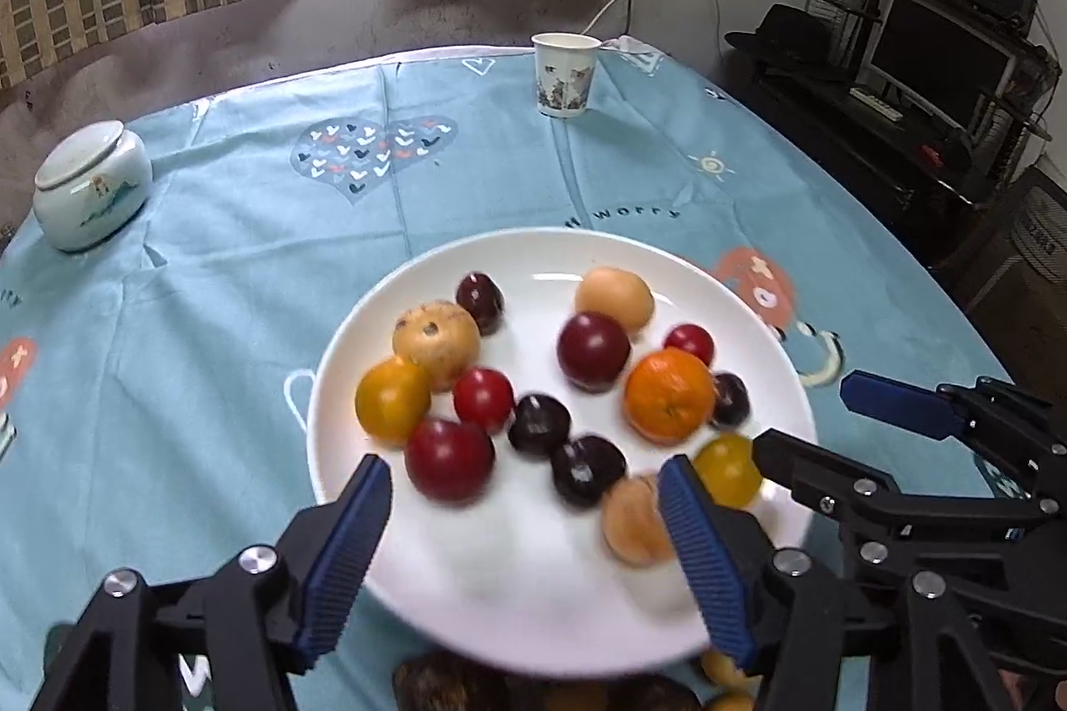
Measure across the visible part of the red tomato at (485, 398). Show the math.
Actual size ≈ 3.0 cm
Edges: (455, 384), (511, 411)
Size in the image = √((511 − 455)² + (411 − 384)²) = 62 px
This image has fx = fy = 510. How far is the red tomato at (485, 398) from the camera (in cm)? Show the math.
Distance from the camera = focal length × actual size / size in the image = 510 × 3.0 / 62 = 24.7 cm
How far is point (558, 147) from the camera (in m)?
0.454
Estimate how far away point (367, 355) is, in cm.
25.9
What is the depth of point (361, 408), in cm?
22.4
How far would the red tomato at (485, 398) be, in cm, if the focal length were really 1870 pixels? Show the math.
Distance from the camera = focal length × actual size / size in the image = 1870 × 3.0 / 62 = 90.5 cm
